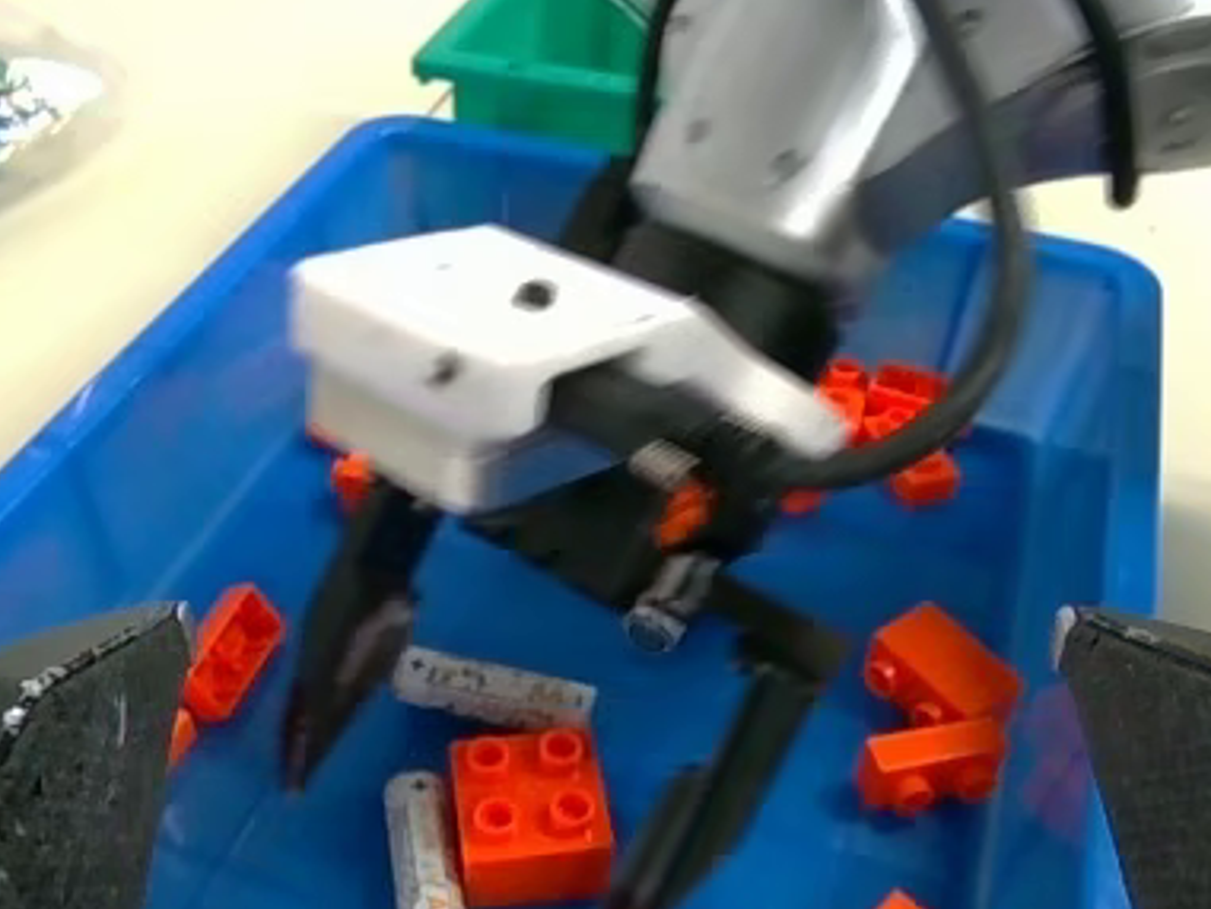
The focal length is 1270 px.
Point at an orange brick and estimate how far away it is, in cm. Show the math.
Location: (532, 812)
Endpoints: (524, 731), (540, 905)
Size in the image = √((540 - 524)² + (905 - 731)²) = 175 px
Actual size ≈ 3.6 cm
Depth = focal length × actual size / size in the image = 1270 × 3.6 / 175 = 26.1 cm
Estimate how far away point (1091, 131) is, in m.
0.226
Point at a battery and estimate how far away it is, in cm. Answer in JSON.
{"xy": [421, 885], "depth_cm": 24.5}
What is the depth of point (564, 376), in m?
0.183
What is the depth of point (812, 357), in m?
0.228
